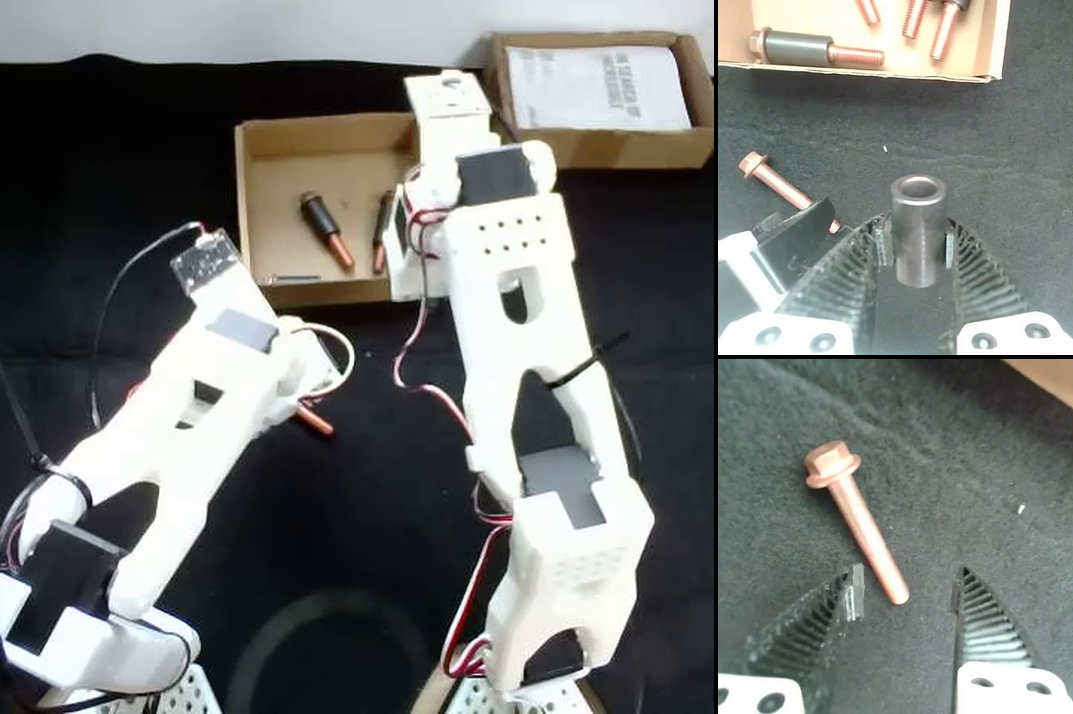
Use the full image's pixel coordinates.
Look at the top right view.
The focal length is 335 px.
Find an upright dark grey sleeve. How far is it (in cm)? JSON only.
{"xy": [917, 217], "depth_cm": 11.1}
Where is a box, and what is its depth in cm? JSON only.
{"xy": [809, 15], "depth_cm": 19.2}
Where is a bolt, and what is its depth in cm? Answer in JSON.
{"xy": [782, 186], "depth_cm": 22.0}
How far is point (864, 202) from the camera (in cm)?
23.7
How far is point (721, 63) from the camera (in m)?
0.168
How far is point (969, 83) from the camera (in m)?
0.216
